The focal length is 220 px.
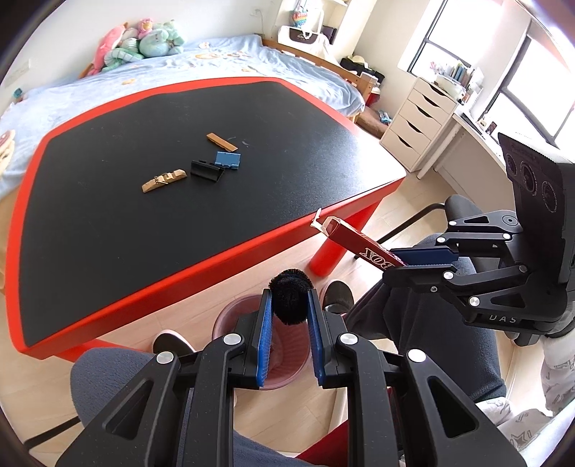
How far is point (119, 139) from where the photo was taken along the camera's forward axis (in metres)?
0.255

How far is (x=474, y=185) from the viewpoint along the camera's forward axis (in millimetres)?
1435

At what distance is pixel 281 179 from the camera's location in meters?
0.285

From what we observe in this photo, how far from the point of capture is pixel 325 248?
0.677m

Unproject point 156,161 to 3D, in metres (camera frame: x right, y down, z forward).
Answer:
(-0.184, -0.113, 0.249)

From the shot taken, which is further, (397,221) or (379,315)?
(397,221)

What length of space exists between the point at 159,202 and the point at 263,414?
590 millimetres

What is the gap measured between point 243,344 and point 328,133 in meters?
0.422

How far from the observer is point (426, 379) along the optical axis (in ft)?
0.174

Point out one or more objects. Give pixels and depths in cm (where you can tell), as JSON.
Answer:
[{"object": "box", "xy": [353, 242], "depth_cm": 14.5}, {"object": "tan clip", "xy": [163, 179], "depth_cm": 22.9}, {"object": "pink waste bin", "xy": [229, 318]}, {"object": "brown stick", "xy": [221, 142], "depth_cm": 29.3}, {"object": "black clip", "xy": [206, 170], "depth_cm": 24.7}, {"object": "blue clip", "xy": [228, 160], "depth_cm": 26.8}]

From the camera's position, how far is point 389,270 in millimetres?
143

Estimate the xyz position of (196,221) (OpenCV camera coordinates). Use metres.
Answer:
(-0.099, -0.023, 0.218)

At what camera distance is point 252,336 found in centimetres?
8.3

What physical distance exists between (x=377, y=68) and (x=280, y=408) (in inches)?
104.25

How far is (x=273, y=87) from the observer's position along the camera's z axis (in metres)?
0.485

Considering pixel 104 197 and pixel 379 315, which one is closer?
pixel 104 197

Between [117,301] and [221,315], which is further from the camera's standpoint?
[221,315]

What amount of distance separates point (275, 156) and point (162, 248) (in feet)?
0.682
